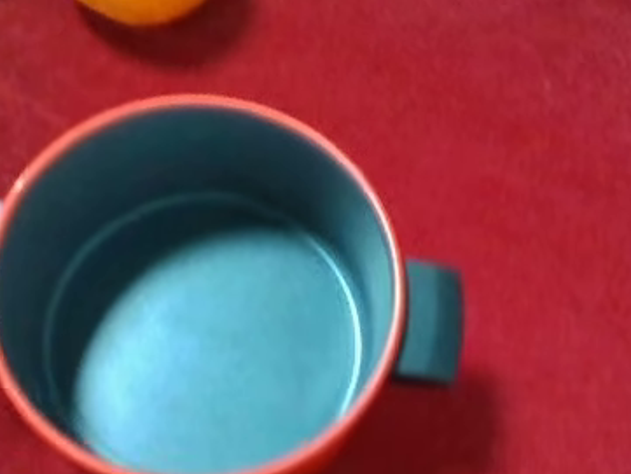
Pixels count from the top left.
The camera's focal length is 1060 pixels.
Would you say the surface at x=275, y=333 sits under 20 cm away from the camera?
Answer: Nope.
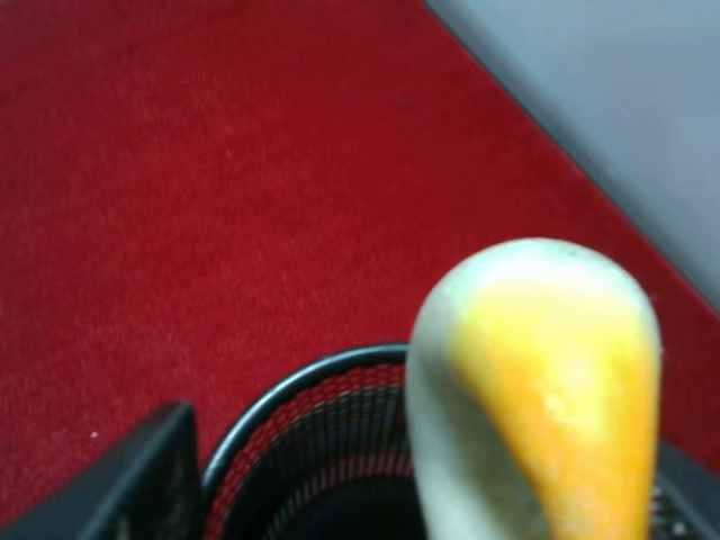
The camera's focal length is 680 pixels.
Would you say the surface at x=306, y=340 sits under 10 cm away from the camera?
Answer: Nope.
